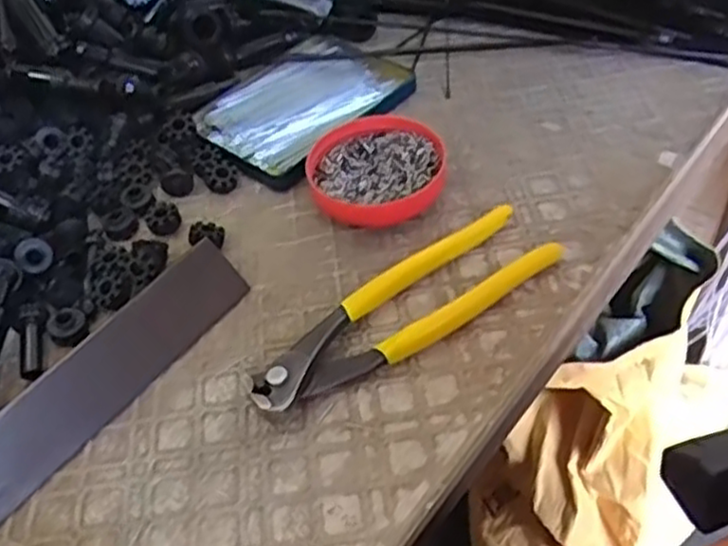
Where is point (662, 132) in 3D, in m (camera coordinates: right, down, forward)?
(0.178, -0.084, 0.451)

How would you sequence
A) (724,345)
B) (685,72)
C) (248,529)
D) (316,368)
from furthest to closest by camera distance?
(724,345) > (685,72) > (316,368) > (248,529)

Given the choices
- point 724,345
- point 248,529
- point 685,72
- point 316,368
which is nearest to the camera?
point 248,529

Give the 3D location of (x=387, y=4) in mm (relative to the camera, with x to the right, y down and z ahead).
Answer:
(17, -201, 563)

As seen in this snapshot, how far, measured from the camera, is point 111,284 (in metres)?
0.39

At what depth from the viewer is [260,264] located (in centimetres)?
40.9

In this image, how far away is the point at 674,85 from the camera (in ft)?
1.57

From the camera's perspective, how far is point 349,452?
0.33m

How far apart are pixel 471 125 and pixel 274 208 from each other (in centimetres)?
13.3

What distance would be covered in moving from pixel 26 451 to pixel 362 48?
0.36 m

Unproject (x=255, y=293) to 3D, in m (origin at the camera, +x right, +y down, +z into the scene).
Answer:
(-0.057, 0.011, 0.394)

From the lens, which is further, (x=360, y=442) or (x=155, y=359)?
(x=155, y=359)

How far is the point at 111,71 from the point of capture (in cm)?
48.0

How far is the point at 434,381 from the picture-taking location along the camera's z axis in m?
0.34

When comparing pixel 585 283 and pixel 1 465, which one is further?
pixel 585 283

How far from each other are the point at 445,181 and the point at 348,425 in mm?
165

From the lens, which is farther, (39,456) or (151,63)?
(151,63)

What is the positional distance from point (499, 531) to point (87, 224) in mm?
721

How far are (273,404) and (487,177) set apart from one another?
0.19 m

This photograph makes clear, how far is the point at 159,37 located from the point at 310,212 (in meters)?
0.18

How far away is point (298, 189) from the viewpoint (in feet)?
1.47

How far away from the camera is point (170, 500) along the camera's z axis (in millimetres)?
319

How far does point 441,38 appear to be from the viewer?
52.7cm
